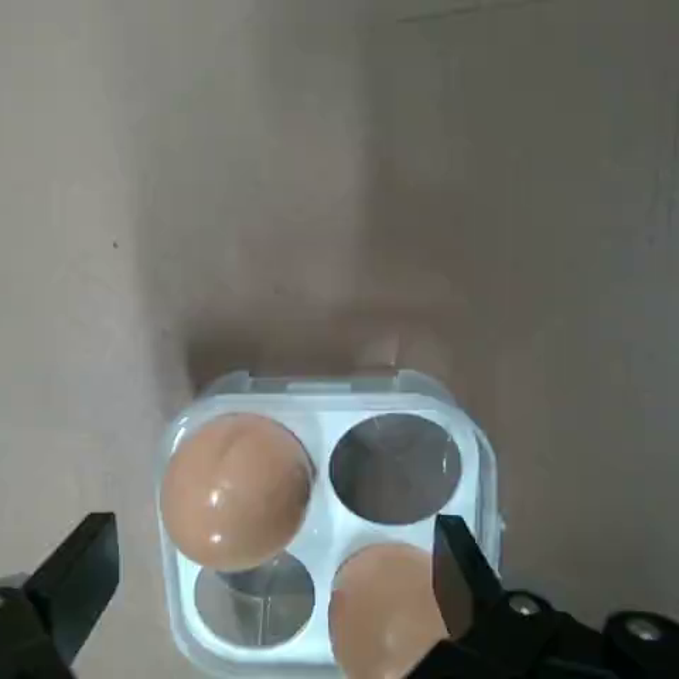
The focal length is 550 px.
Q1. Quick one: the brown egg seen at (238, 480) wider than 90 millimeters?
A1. no

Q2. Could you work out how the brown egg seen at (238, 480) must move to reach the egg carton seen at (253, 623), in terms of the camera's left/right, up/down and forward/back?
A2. 0 millimeters to the right, 59 millimeters down, 39 millimeters forward

